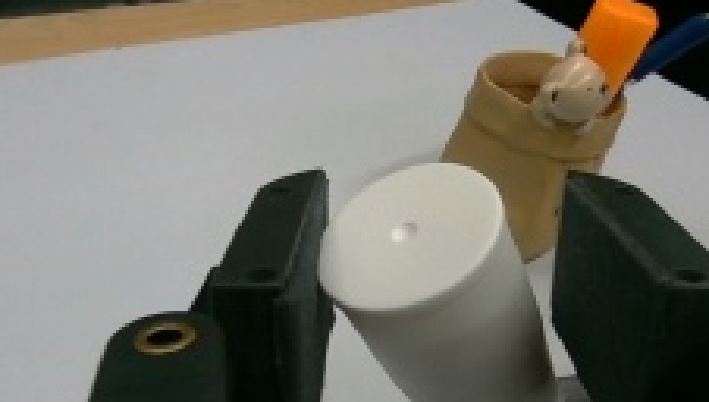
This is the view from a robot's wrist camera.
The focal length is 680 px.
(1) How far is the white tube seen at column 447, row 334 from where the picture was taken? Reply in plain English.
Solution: The camera is separated from the white tube seen at column 447, row 334 by 9.0 cm.
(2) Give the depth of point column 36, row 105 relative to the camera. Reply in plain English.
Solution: Point column 36, row 105 sits 36.5 cm from the camera.
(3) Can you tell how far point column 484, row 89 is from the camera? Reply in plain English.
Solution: In this image, the depth of point column 484, row 89 is roughly 30.5 cm.
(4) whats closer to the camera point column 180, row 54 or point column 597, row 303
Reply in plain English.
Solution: Checking point column 180, row 54 against point column 597, row 303, the one with less depth is point column 597, row 303.
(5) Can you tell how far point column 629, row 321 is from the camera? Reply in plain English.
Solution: The estimated depth of point column 629, row 321 from the camera is 8.3 cm.
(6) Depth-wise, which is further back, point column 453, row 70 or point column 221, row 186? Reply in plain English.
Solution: Of the pair point column 453, row 70 and point column 221, row 186, the one farther out is point column 453, row 70.
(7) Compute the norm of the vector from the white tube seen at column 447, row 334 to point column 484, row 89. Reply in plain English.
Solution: The distance of the white tube seen at column 447, row 334 from point column 484, row 89 is about 23.0 cm.
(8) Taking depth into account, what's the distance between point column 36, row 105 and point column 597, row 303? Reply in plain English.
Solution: A string stretched from point column 36, row 105 to point column 597, row 303 would measure 34.1 cm.
